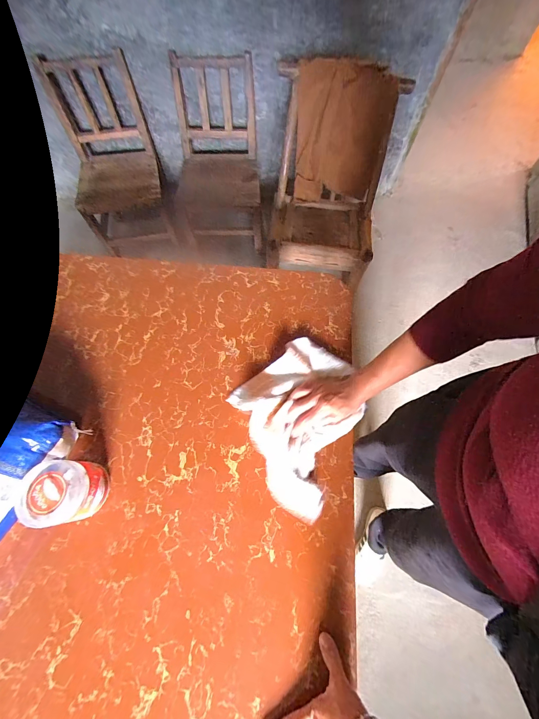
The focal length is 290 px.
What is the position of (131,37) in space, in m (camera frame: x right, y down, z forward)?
(-0.472, -1.099, 0.973)

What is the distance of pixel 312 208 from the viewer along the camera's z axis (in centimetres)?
113.4

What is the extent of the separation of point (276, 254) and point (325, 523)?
92.9cm

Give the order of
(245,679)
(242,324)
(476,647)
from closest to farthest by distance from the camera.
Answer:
(245,679)
(242,324)
(476,647)

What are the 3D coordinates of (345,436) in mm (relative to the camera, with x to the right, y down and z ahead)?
(133, 135, 501)

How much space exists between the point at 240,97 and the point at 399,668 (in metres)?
2.014

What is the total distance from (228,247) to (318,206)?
1.556ft

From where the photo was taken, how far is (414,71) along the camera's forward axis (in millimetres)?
1071

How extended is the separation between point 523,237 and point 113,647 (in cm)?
210.0

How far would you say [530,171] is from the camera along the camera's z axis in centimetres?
150.0

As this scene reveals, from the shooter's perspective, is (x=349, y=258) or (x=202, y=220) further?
(x=202, y=220)

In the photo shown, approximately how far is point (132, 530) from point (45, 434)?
201mm

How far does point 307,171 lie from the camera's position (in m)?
1.003

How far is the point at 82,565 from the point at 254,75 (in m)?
1.532

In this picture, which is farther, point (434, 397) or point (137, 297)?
point (137, 297)

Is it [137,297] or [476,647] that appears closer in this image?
[137,297]

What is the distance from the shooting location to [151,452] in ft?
1.639

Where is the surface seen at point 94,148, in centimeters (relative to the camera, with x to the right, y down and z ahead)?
(-79.6, -96.3, 130.1)

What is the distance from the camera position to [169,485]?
1.572ft

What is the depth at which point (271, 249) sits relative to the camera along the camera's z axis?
1074mm

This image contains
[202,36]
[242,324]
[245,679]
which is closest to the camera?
[245,679]

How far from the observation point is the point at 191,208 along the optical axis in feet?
3.922

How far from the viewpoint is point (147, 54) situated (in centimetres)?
101.4
